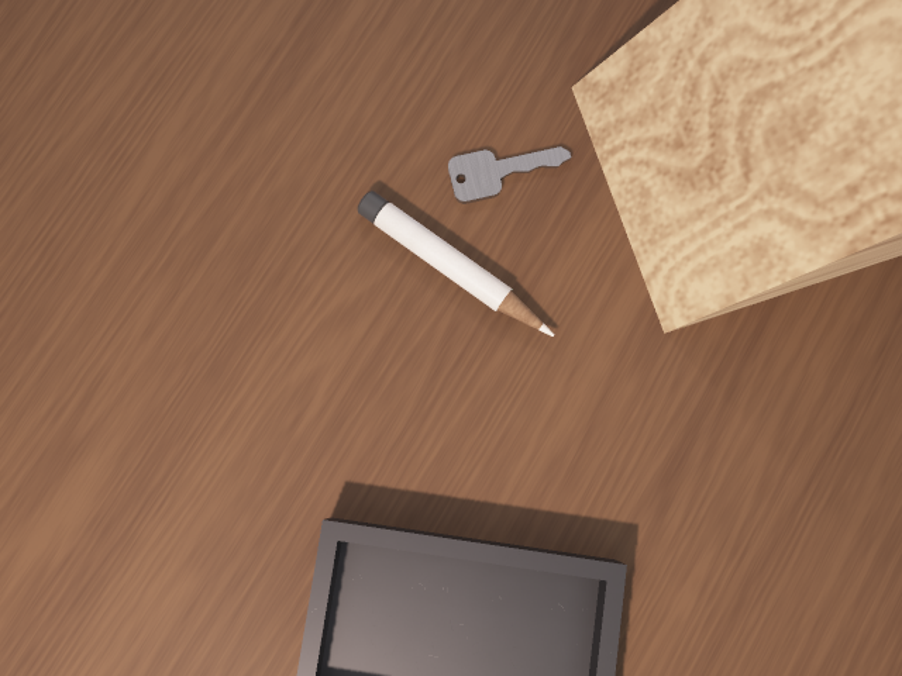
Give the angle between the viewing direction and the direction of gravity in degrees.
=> 9
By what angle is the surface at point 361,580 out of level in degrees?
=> 0
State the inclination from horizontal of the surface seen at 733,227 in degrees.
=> 54
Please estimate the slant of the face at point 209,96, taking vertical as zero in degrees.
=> 90
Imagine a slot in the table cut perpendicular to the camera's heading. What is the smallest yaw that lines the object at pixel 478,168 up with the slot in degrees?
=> 13
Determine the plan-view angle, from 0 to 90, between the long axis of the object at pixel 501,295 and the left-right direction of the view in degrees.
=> 36
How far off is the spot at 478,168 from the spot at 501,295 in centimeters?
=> 5.4
